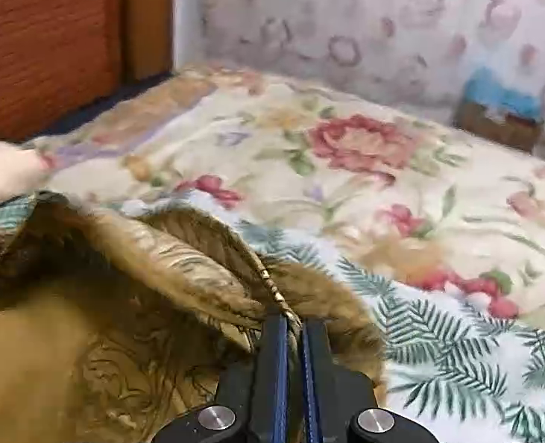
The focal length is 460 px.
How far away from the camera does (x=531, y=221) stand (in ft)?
2.89

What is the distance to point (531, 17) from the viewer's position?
1462 mm

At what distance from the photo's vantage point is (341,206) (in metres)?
0.86

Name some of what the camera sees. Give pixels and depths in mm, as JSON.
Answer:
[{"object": "floral quilt", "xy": [377, 177], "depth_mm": 969}]

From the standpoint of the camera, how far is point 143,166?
0.91m

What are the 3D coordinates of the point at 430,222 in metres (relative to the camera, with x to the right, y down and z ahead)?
(0.306, 0.003, 0.856)

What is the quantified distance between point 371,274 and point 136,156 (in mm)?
534

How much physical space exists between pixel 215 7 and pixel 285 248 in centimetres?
173.7

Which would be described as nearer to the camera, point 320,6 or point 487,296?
point 487,296

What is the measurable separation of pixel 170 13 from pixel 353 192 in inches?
64.10

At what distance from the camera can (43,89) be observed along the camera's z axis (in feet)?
3.39

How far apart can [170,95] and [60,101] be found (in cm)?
30.3

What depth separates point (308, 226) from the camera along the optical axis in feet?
2.59

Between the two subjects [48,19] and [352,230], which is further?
[48,19]

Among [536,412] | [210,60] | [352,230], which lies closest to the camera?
[536,412]

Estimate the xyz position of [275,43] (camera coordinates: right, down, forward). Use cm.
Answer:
(0.9, -81.9, 201.0)

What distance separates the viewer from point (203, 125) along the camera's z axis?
3.577 ft

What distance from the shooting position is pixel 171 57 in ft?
7.25
